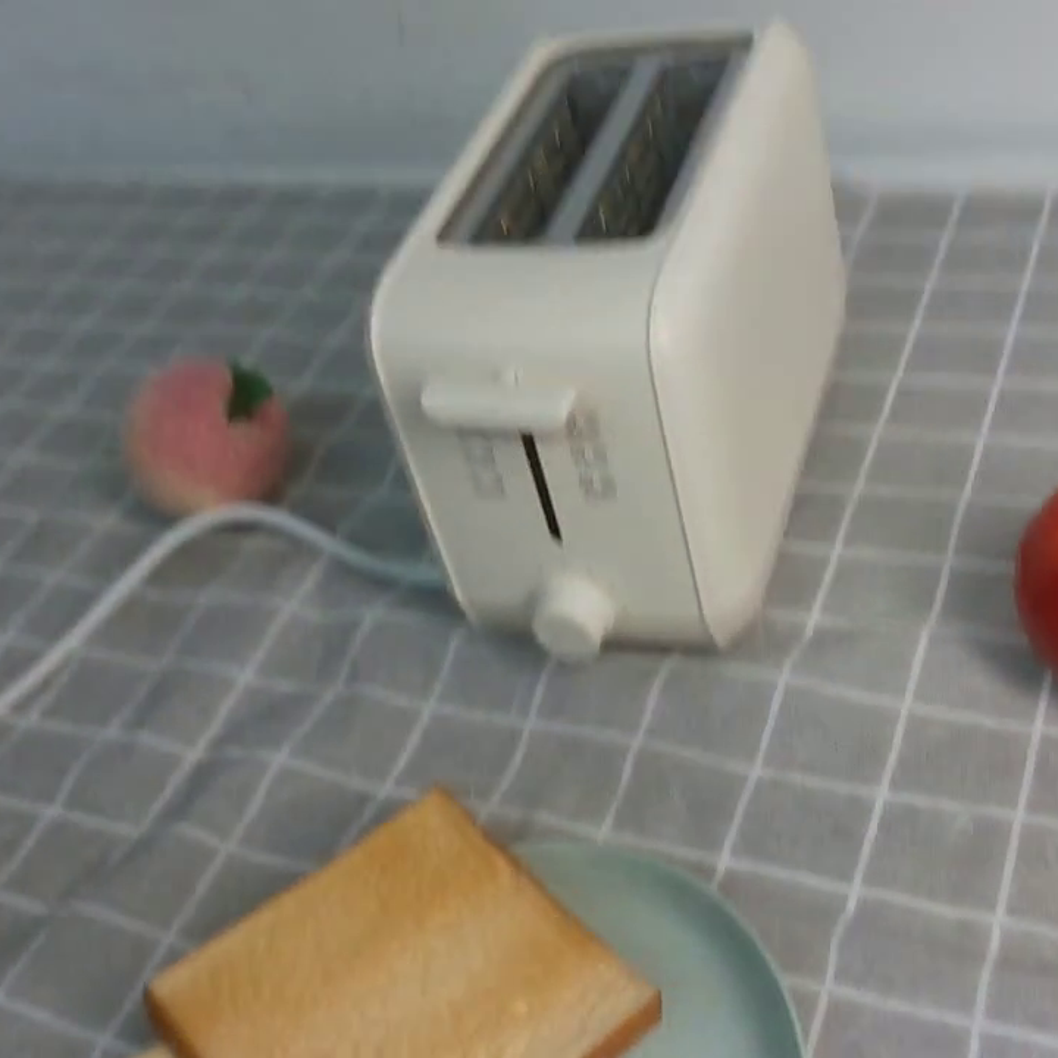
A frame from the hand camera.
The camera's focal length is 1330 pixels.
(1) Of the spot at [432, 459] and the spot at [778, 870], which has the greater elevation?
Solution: spot at [432, 459]
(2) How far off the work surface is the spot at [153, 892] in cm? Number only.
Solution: 0.0
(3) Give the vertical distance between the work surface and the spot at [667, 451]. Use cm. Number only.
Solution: 11.8
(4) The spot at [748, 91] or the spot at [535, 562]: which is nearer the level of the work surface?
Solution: spot at [535, 562]
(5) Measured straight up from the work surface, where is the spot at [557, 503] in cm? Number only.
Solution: 9.5
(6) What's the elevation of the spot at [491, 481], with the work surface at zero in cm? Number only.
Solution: 10.5
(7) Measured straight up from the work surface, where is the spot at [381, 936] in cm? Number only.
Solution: 4.3
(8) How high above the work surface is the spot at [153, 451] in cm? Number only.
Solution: 5.8
